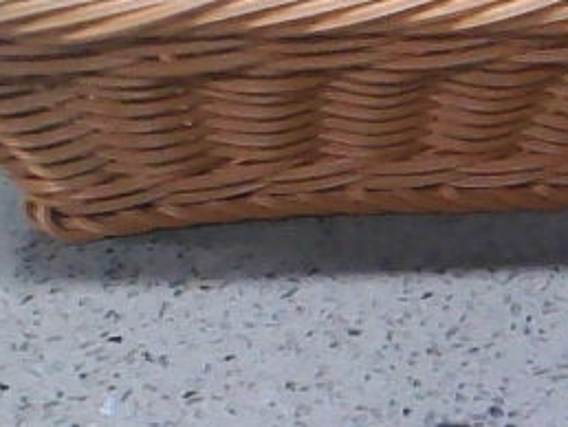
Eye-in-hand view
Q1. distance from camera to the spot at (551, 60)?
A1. 18.5 centimeters.

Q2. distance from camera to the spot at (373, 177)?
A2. 22.3 centimeters.

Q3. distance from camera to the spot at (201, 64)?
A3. 18.6 centimeters.

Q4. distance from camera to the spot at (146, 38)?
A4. 17.9 centimeters.

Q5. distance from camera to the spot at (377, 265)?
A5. 22.4 centimeters.

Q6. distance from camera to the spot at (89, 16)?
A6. 17.4 centimeters.

